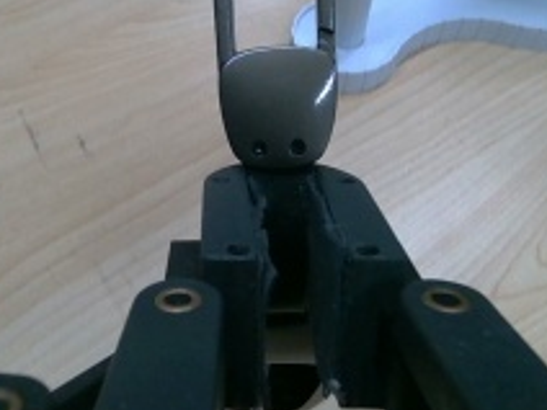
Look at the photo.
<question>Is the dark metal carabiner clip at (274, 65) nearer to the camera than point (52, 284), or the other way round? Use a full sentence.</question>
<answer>Of point (52, 284) and the dark metal carabiner clip at (274, 65), the shallower in depth is the dark metal carabiner clip at (274, 65).</answer>
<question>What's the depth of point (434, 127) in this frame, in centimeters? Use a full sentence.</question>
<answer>The range from the camera to point (434, 127) is 28.9 centimeters.</answer>
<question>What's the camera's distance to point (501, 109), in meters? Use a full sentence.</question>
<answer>From the lens, point (501, 109) is about 0.297 meters away.</answer>
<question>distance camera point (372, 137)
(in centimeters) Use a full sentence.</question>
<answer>The camera is separated from point (372, 137) by 28.4 centimeters.</answer>
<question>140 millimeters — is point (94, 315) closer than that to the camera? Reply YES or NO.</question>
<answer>NO</answer>
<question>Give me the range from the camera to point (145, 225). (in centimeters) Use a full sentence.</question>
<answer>From the viewpoint of this photo, point (145, 225) is 25.5 centimeters away.</answer>
